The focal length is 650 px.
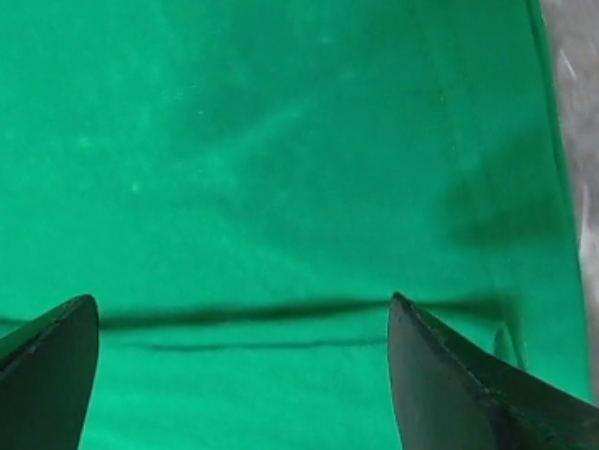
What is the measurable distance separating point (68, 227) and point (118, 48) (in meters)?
0.070

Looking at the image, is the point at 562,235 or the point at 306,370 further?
the point at 306,370

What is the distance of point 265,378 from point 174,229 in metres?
0.061

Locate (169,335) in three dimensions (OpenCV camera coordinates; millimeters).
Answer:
(-43, 36, 210)

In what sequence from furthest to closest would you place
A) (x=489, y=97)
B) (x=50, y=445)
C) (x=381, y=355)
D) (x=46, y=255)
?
(x=46, y=255) → (x=381, y=355) → (x=489, y=97) → (x=50, y=445)

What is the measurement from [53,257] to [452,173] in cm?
13.7

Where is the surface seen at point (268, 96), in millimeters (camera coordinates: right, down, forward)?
(-7, -30, 150)

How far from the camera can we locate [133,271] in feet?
0.670

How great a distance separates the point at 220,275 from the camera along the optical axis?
0.192m

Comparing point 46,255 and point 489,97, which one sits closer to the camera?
point 489,97

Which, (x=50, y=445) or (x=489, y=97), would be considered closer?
(x=50, y=445)

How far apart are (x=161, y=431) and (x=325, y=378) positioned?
0.094 meters

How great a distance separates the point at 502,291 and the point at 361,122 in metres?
0.056

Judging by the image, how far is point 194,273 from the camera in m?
0.195

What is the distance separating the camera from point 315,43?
0.139 m

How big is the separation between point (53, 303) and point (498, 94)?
0.171 meters

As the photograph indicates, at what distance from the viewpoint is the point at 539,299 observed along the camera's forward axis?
0.527ft

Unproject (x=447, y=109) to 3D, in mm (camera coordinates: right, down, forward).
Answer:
(31, -24, 138)

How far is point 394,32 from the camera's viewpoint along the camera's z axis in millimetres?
132

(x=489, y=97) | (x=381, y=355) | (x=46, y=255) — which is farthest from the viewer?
(x=46, y=255)

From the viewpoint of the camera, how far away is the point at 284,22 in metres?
0.138

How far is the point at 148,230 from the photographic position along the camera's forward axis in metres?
0.190

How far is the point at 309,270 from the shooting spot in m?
0.179
